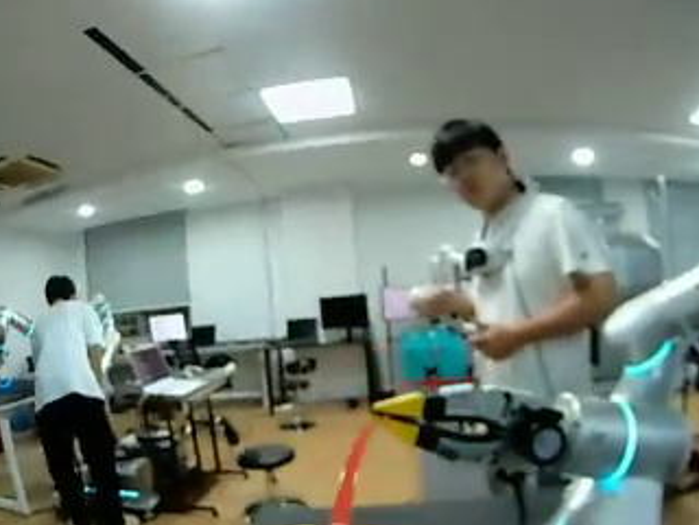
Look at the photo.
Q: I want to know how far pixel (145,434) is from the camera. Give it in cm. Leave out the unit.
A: 272.9
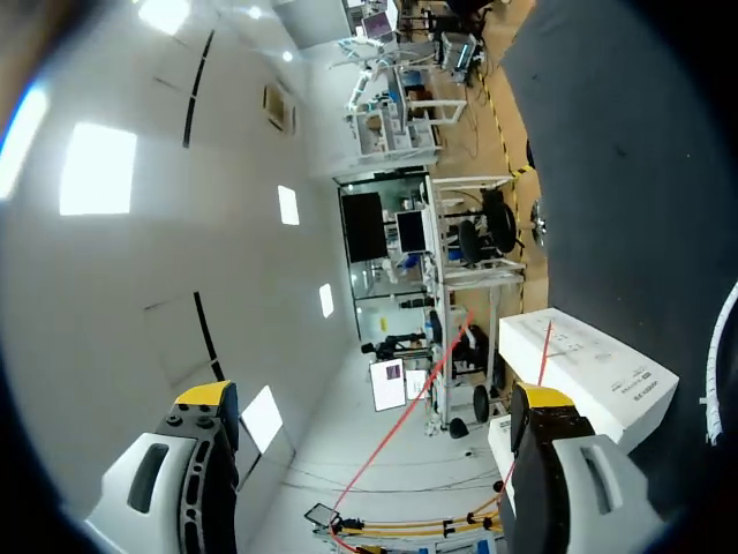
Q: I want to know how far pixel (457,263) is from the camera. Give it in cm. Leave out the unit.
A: 319.7
